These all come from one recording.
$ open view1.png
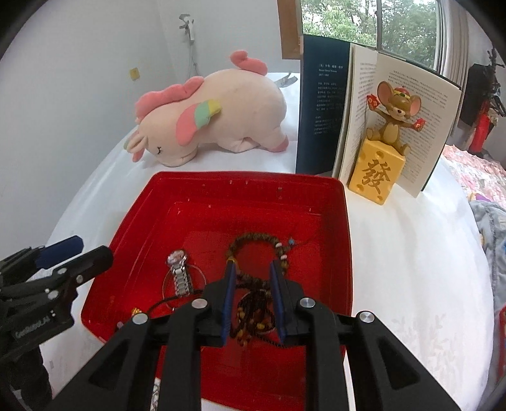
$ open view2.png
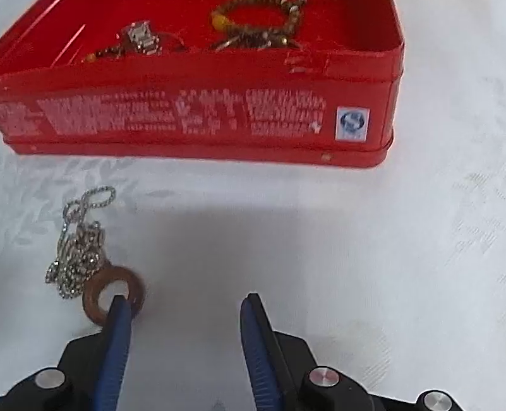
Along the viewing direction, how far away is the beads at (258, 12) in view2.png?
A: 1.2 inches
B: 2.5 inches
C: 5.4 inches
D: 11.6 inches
D
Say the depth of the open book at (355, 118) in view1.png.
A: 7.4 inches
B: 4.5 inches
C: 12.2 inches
A
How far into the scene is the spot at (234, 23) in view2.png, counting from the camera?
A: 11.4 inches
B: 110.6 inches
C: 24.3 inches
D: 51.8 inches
A
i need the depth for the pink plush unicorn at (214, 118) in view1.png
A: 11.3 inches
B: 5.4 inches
A
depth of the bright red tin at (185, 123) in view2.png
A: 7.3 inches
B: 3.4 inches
A
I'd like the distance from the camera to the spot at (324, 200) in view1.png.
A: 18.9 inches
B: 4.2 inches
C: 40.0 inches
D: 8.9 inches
D
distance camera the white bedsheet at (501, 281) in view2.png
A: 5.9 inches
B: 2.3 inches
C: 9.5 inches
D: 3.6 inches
A
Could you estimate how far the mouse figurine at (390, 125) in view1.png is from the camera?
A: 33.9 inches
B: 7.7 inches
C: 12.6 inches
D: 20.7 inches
B
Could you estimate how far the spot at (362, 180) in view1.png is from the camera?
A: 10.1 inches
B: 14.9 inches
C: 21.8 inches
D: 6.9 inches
A
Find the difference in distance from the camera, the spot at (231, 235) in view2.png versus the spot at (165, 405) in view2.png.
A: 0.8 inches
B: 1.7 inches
B
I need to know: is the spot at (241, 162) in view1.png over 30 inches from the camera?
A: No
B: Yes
A
